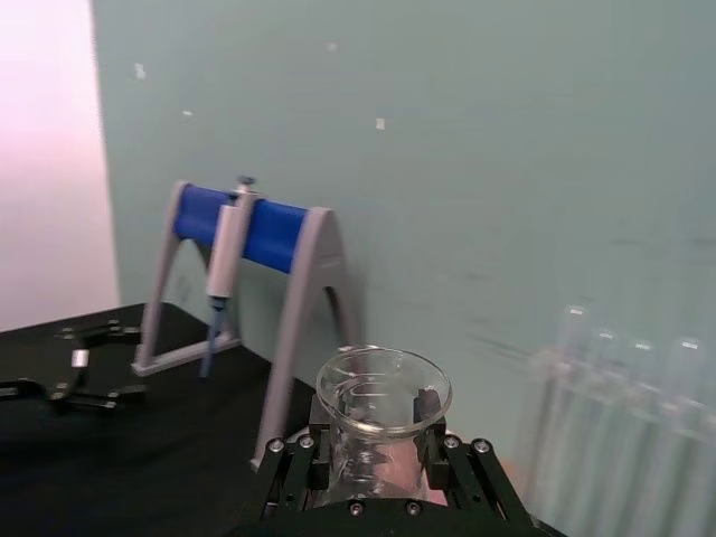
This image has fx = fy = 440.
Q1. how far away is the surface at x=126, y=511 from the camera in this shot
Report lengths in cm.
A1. 39.6

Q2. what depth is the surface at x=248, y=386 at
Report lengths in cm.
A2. 61.8

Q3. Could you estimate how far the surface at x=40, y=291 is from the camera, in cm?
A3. 100.8

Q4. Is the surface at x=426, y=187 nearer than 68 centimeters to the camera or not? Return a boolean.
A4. True

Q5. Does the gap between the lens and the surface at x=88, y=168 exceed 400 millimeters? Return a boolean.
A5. True

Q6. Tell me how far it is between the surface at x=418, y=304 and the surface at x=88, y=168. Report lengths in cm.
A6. 90.4

